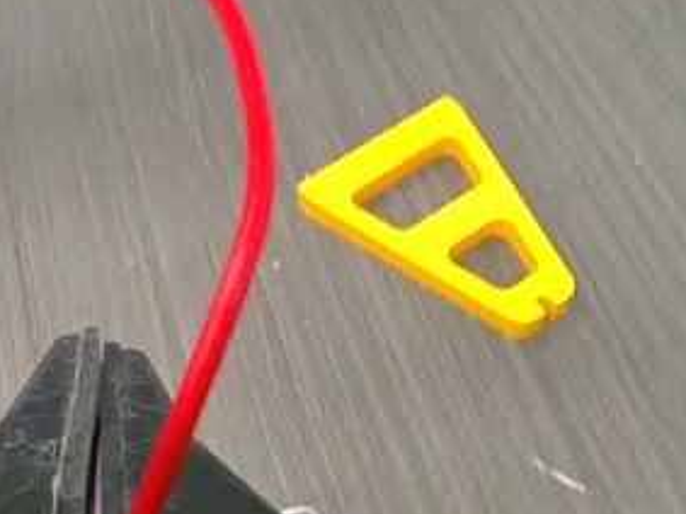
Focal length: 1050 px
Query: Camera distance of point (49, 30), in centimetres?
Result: 61.3 centimetres
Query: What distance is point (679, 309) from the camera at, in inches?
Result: 20.1 inches
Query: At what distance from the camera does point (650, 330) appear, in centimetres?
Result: 50.6 centimetres
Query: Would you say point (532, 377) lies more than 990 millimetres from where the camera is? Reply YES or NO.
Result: NO
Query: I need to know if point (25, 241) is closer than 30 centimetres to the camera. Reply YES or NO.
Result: NO
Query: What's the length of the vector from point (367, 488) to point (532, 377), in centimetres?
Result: 9.1 centimetres
